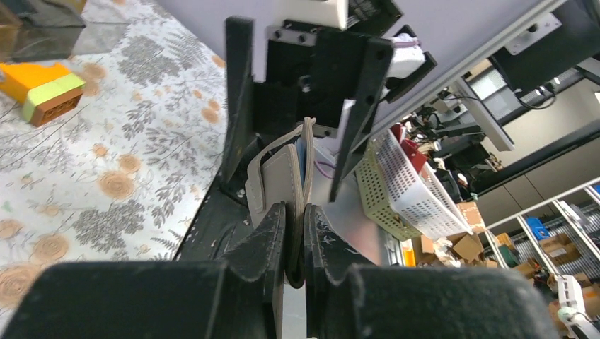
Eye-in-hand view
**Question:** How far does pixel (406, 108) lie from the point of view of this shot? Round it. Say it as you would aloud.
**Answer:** seventy-nine centimetres

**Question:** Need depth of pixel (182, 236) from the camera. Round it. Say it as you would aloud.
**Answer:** forty-two centimetres

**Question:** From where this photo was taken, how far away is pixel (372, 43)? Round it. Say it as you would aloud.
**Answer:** twenty-two centimetres

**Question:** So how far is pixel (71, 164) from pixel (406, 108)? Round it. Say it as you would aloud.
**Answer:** seventy-one centimetres

